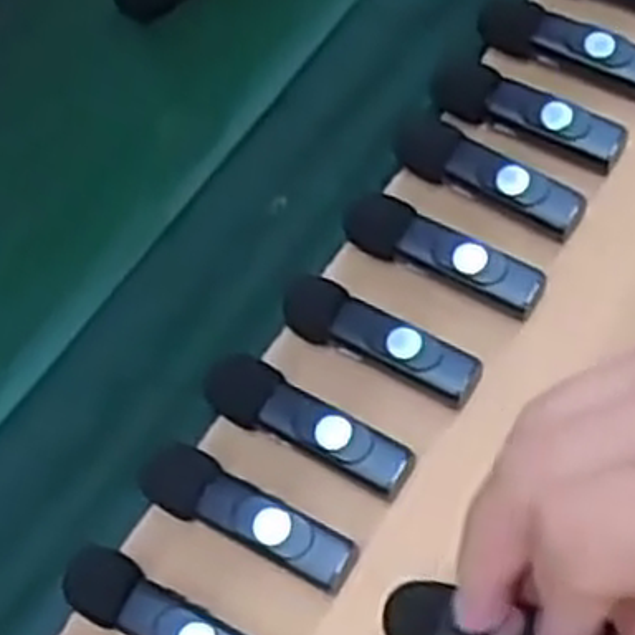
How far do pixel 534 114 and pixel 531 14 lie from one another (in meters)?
0.041

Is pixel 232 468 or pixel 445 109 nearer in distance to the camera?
pixel 232 468

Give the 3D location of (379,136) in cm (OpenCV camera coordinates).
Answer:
(2.1, -6.1, 39.4)

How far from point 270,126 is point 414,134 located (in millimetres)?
60

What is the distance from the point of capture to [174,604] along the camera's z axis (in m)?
0.309

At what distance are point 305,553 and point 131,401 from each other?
0.280ft

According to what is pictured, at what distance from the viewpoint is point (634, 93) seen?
382 millimetres

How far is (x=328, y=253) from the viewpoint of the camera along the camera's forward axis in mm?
374

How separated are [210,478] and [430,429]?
64 mm

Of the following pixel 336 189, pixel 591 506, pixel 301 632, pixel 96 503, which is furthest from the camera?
pixel 336 189

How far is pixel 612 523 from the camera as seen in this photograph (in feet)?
0.735

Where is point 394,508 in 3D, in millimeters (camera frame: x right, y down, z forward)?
(21, 53, 325)

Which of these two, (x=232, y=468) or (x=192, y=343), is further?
(x=192, y=343)

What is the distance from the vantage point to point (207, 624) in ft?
1.002

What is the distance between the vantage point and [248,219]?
1.302 feet

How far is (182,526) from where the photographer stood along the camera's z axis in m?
0.331

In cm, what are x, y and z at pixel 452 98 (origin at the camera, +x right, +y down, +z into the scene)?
(4.5, -7.4, 39.4)

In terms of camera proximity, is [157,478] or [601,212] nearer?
[157,478]

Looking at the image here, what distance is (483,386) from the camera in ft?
1.116

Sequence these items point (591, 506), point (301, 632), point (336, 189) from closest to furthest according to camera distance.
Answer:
1. point (591, 506)
2. point (301, 632)
3. point (336, 189)

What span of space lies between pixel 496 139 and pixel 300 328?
9.3 cm

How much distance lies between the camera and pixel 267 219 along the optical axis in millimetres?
391

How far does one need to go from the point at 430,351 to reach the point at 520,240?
0.054 metres
